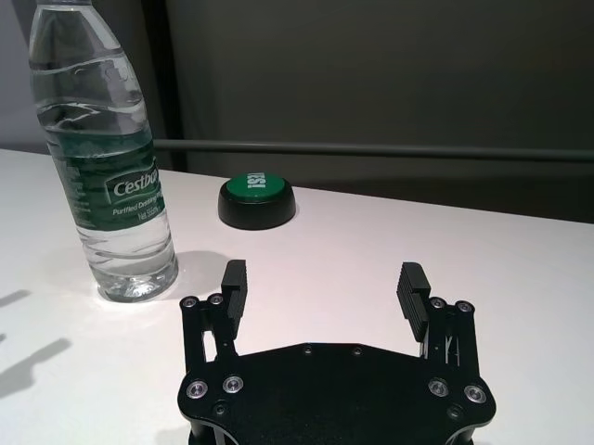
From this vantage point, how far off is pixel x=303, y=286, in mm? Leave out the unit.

295

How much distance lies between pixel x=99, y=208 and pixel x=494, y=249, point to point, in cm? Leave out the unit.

33.0

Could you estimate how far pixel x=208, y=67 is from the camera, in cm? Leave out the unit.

82.3

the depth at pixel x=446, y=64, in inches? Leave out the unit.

29.8

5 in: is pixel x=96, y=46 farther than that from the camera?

Yes

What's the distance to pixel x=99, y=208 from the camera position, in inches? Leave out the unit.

9.2

